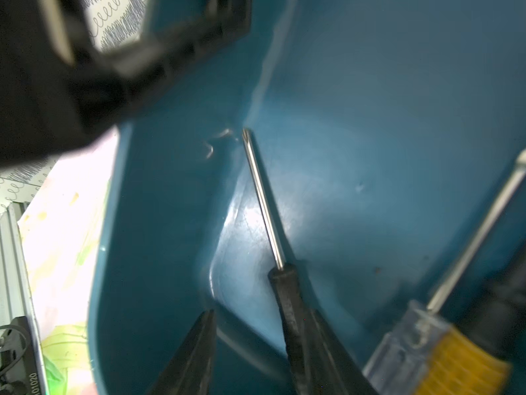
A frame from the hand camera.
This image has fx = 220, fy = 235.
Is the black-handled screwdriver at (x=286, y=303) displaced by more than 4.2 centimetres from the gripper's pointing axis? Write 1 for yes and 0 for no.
0
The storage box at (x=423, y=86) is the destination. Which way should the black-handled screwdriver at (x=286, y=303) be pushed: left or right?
right
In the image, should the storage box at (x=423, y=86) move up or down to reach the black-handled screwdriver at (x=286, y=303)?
down
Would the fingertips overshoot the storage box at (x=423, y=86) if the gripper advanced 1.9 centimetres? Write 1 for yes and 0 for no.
0
